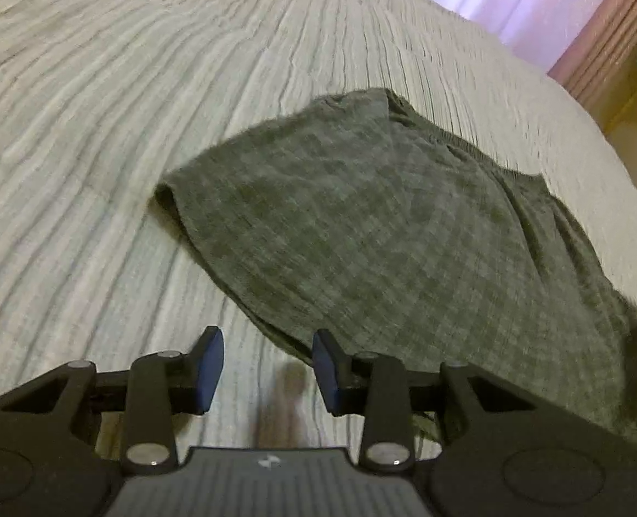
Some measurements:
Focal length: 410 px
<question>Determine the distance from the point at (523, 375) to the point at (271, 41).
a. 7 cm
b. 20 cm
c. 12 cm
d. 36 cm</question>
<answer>d. 36 cm</answer>
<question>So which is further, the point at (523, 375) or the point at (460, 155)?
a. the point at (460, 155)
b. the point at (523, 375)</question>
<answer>a. the point at (460, 155)</answer>
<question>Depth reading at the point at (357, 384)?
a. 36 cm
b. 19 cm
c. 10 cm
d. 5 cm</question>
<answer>c. 10 cm</answer>
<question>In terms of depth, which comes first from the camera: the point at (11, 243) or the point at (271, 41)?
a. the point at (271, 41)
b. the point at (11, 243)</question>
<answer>b. the point at (11, 243)</answer>
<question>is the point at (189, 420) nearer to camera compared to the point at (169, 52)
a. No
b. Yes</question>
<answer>b. Yes</answer>
